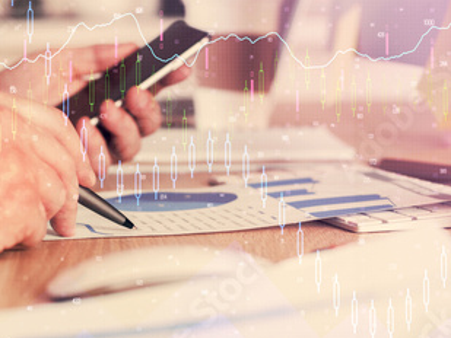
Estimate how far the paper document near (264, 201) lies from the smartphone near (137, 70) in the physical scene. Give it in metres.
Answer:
0.117 m.
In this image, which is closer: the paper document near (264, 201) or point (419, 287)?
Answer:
Point (419, 287).
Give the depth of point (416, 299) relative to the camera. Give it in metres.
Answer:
0.370 m.
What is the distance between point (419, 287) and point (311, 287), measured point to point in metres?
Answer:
0.054 m.
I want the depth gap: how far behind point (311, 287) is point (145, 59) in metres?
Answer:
0.134 m.
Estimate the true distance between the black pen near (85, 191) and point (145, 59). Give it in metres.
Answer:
0.098 m.
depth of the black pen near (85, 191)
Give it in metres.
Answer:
0.463 m.
